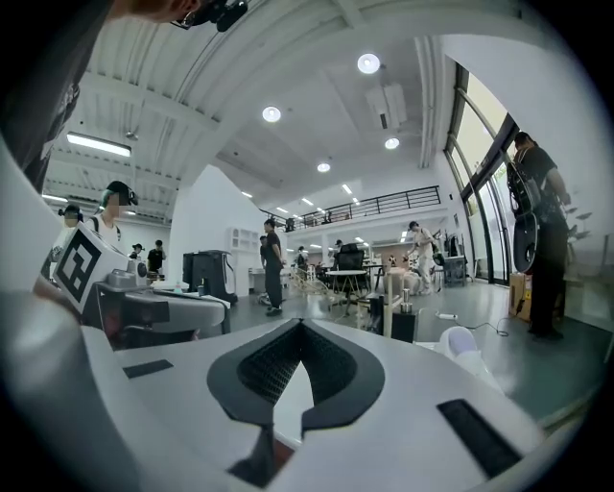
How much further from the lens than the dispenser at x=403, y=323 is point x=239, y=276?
3.15 meters
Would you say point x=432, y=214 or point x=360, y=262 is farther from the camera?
point x=432, y=214
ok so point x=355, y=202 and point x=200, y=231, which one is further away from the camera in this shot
point x=355, y=202
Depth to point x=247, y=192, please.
7.96 meters
